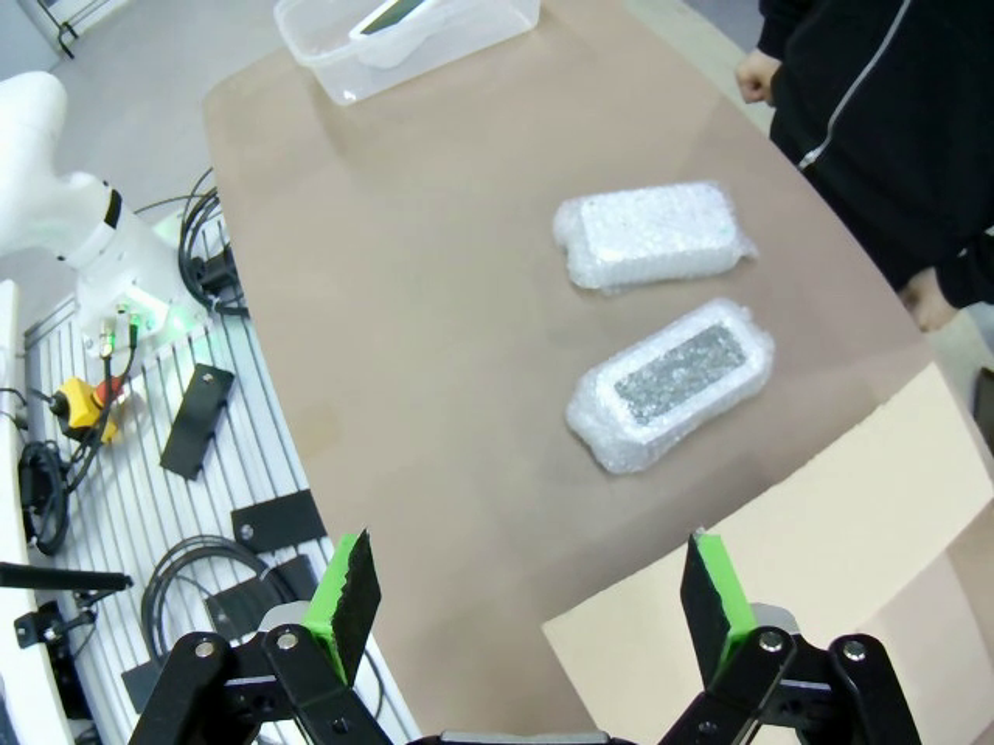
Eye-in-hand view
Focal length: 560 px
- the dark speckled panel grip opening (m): 0.040
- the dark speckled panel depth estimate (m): 0.421
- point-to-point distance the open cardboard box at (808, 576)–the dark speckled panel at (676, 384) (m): 0.178
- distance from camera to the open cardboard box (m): 0.304
